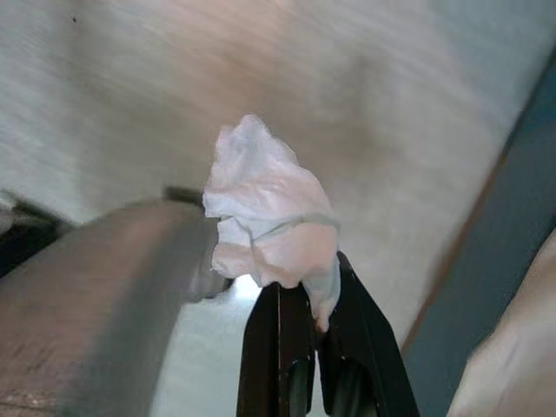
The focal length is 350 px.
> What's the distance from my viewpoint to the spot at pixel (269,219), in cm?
8.7 cm
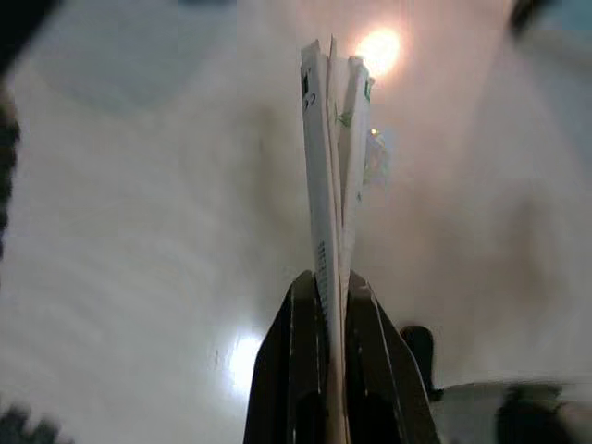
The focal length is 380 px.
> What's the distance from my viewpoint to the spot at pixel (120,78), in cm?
83.1 cm
